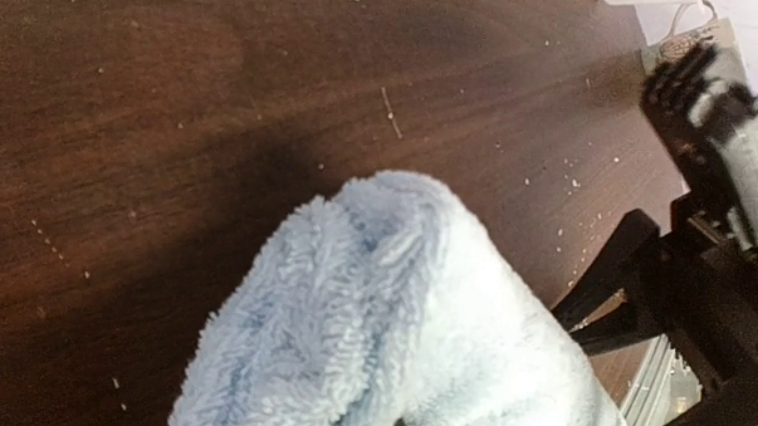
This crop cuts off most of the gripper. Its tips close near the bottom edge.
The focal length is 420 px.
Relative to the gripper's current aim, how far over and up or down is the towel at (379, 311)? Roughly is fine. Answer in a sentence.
Move 0 centimetres to the right and 4 centimetres up.
